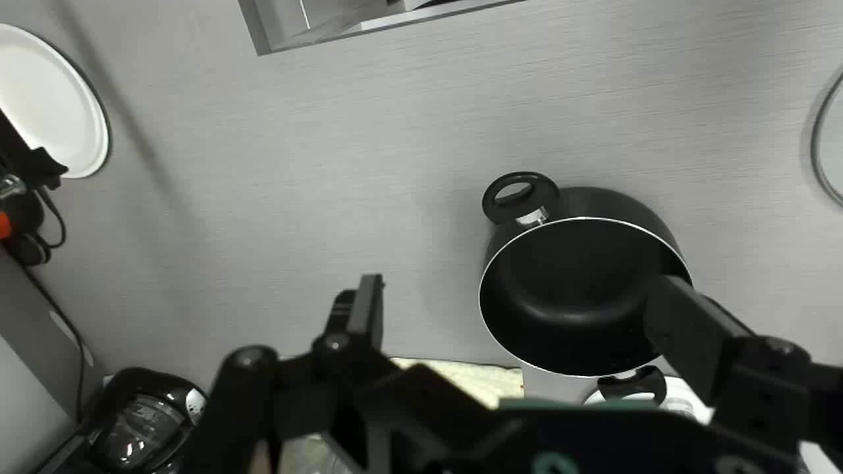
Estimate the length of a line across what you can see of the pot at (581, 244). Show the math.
Real size ≈ 25.6 cm
Edge pixels: (554, 372), (599, 188)
Apparent size = √((599 - 554)² + (372 - 188)²) = 189 px
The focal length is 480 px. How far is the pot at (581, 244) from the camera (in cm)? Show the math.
Depth = focal length · real size / apparent size = 480 · 25.6 / 189 = 65.0 cm
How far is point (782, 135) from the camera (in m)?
0.537
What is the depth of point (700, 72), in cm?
52.1
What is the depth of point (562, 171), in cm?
61.7
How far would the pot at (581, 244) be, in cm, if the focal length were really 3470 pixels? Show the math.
Depth = focal length · real size / apparent size = 3470 · 25.6 / 189 = 470.0 cm
